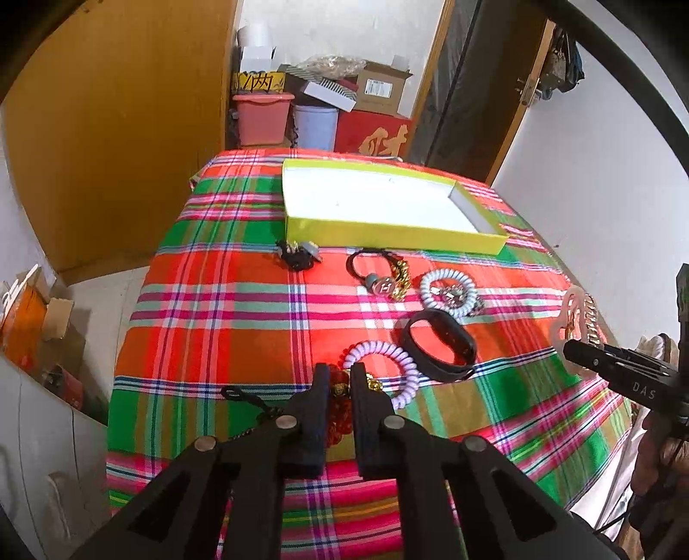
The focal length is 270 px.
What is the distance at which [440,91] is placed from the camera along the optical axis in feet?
4.17

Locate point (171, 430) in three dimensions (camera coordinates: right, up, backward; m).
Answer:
(-0.105, -0.080, -0.124)

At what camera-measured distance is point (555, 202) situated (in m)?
1.30

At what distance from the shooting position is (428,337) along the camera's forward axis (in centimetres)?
20.6

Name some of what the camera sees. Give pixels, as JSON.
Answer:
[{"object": "lilac coil tie", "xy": [383, 366]}, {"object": "red bead bracelet", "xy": [340, 407]}, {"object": "black band", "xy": [439, 344]}]

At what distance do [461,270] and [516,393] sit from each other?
0.479 ft

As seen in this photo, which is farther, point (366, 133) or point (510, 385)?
point (366, 133)

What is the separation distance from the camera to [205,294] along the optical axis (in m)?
0.19

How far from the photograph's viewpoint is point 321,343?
0.19m

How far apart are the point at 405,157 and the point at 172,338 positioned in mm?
1415

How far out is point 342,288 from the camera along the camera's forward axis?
22.3 cm

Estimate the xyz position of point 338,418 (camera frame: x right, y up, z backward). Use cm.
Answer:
(-0.1, -5.5, -11.6)

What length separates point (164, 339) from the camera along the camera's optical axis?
6.30 inches

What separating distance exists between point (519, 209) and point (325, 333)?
6.929ft

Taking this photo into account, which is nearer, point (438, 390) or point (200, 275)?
point (438, 390)

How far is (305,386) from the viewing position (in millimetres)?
166

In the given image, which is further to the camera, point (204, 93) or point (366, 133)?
point (366, 133)

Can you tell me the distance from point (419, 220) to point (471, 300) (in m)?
0.14
